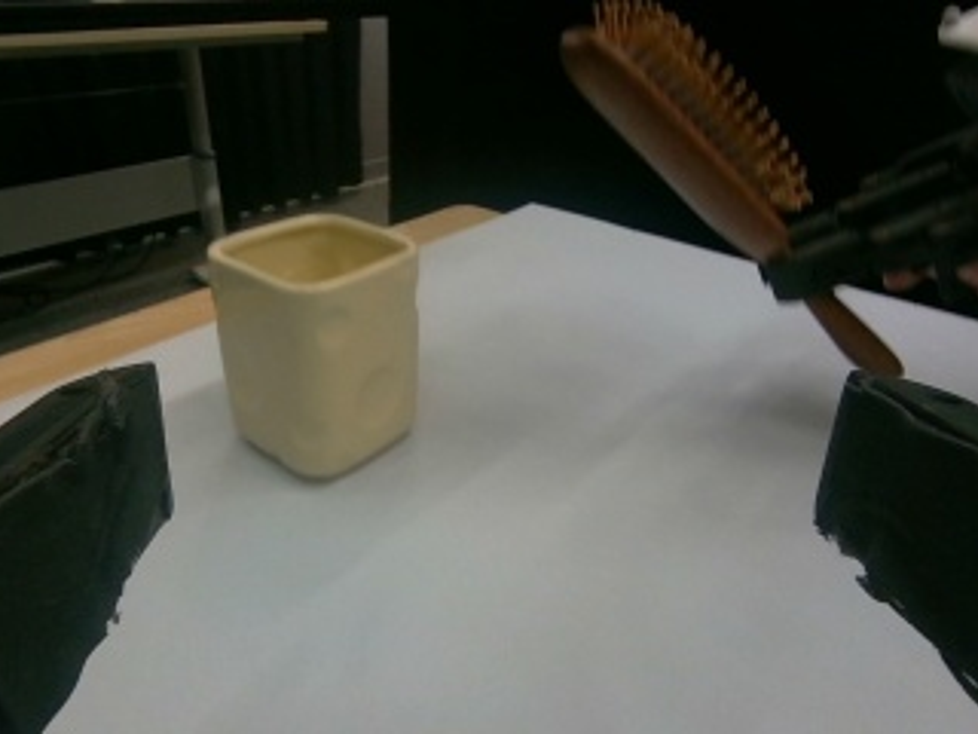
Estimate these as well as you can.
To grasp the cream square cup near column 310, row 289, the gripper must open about 0.10 m.
